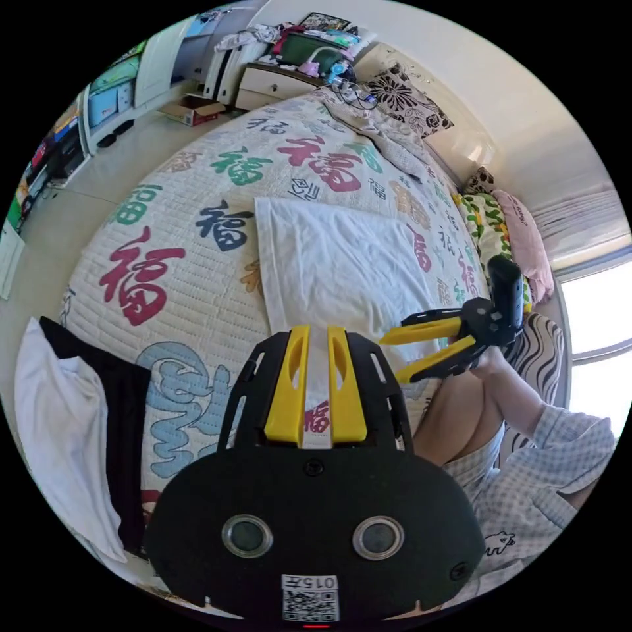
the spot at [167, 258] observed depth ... 21.3 centimetres
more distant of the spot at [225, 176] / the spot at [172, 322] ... the spot at [225, 176]
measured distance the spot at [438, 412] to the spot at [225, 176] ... 72.7 centimetres
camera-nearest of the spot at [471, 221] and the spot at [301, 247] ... the spot at [301, 247]
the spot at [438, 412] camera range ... 37.8 centimetres
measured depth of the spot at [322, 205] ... 35.4 centimetres
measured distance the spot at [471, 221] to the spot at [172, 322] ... 167.5 centimetres
